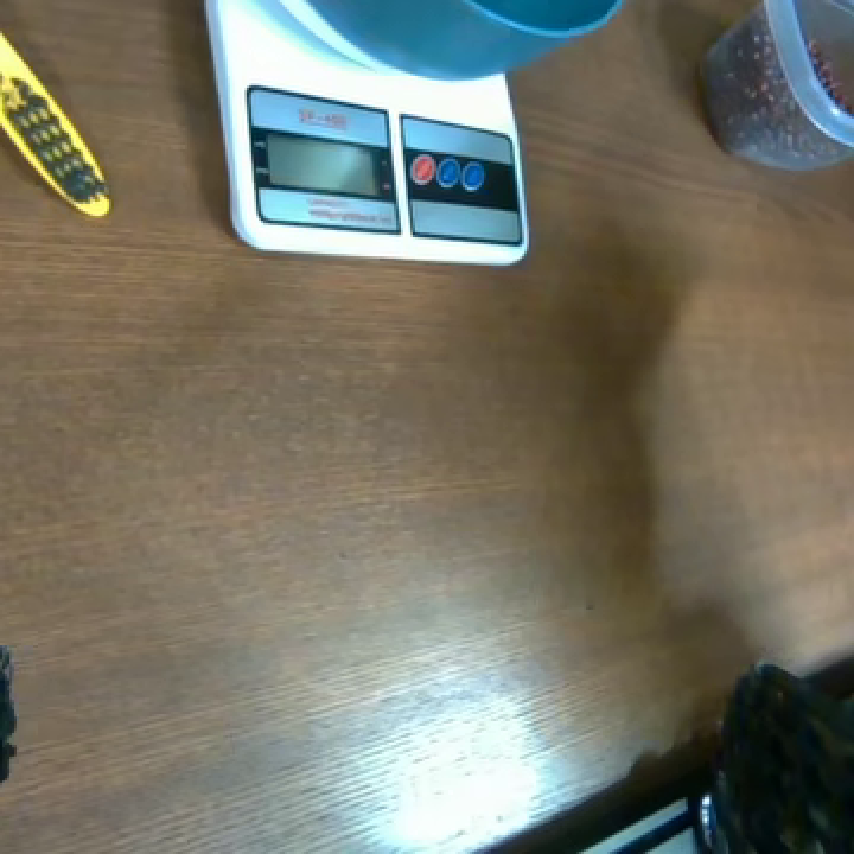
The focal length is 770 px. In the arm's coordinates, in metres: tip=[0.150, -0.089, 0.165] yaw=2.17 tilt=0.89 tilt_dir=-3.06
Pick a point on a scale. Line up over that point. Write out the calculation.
Scale: pixel (371, 150)
Where the gripper would land: (77, 668)
Gap right in the image ≈ 0.093 m
Gap up in the image ≈ 0.212 m
Image right, in the arm's axes = (cos(yaw), sin(yaw)) = (cos(2.17), sin(2.17)) = (-0.564, 0.826)
Image up, in the arm's axes = (-sin(yaw), cos(yaw)) = (-0.826, -0.564)
Move = gap right × image right + gap up × image up = 0.093 × (-0.564, 0.826) + 0.212 × (-0.826, -0.564) = (-0.228, -0.043) m
New position = tip + move = (0.150, -0.089) + (-0.228, -0.043) = (-0.078, -0.132) m
Distance to move = √((-0.228)² + (-0.043)²) = 0.232 m
Already lined up (within 0.02 m)? 0.232 ≥ 0.02, so no
